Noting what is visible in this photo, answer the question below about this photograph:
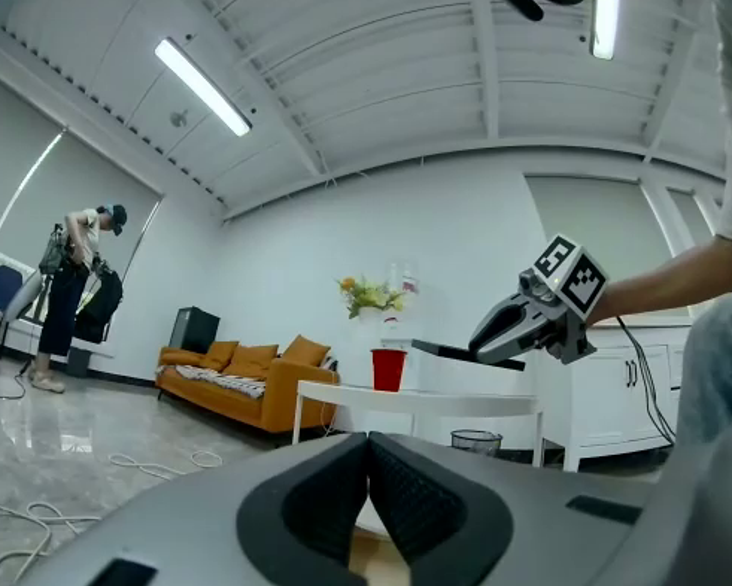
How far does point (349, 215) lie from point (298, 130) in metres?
1.112

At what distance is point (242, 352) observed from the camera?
190.8 centimetres

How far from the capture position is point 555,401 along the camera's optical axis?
2.892 ft

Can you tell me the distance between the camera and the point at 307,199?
276.6 cm

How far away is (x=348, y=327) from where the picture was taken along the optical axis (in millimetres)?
1829

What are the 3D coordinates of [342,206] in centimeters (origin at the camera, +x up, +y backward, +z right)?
(96.7, -246.1, -26.2)

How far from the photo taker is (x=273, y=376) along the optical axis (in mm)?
1097

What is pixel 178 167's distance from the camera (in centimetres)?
256.1

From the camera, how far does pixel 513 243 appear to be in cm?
159.1

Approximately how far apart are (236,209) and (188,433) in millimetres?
3236

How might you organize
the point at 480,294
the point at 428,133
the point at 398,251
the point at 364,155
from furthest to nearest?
the point at 364,155 > the point at 428,133 > the point at 398,251 > the point at 480,294

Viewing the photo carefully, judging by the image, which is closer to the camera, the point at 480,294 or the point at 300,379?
the point at 300,379

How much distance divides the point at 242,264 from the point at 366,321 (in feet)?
8.827

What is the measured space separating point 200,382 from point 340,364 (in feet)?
3.446

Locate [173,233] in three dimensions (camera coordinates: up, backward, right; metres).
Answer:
(0.920, -2.632, -2.709)

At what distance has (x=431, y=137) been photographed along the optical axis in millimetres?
2171

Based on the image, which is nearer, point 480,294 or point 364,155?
point 480,294

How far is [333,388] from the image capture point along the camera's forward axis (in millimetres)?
337

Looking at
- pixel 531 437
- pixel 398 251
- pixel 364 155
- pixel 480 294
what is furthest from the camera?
pixel 364 155

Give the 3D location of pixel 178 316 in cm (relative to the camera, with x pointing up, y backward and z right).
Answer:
(-23.3, -228.6, -229.5)

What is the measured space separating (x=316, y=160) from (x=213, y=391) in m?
2.557

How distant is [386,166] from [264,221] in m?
1.765

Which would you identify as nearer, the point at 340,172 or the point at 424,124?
the point at 424,124
